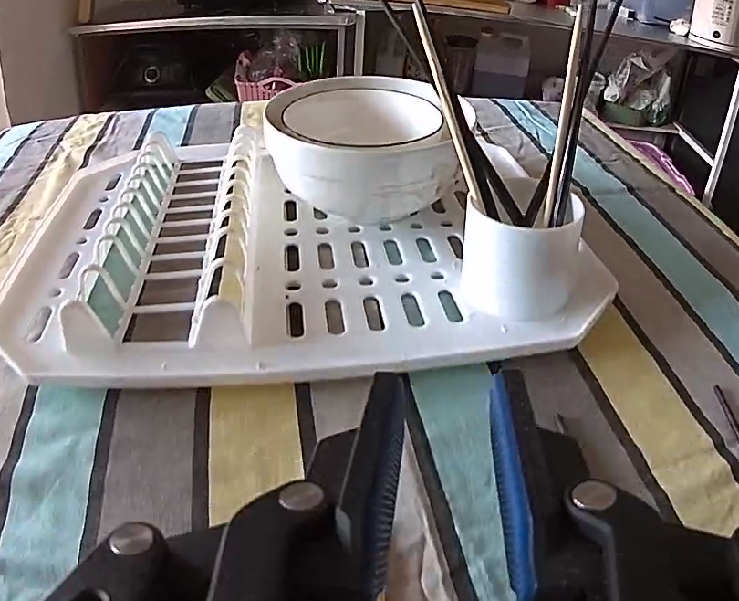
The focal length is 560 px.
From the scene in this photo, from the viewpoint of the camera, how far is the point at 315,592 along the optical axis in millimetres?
72

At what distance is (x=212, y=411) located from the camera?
10.75 inches

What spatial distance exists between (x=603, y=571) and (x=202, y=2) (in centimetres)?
139.1

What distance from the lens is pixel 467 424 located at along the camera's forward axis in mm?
271

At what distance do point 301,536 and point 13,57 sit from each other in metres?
1.32

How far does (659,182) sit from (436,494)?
1.359 feet

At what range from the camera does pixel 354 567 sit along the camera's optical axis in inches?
2.99

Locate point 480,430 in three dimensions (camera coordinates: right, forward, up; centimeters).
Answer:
(5.3, 26.8, -6.5)

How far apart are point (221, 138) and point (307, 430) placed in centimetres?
36.9

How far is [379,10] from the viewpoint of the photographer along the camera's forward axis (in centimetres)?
117.1

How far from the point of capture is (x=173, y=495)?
233 millimetres

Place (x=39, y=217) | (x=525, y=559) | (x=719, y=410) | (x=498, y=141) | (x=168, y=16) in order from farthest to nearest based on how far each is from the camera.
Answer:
(x=168, y=16) → (x=498, y=141) → (x=39, y=217) → (x=719, y=410) → (x=525, y=559)

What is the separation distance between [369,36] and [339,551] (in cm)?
136.0

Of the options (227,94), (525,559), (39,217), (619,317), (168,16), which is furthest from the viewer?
(227,94)

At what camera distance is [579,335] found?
0.966 feet

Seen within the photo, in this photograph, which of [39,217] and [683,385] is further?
[39,217]

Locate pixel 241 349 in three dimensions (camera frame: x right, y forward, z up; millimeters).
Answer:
(-68, 294, -27)

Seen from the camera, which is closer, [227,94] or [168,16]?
[168,16]

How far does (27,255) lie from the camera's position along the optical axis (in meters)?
0.35

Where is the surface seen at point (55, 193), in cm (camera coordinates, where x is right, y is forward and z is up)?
(-29.0, 44.9, 8.8)

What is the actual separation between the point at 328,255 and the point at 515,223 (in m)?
0.13

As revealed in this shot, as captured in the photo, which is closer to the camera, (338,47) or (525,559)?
(525,559)

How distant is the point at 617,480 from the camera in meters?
0.24
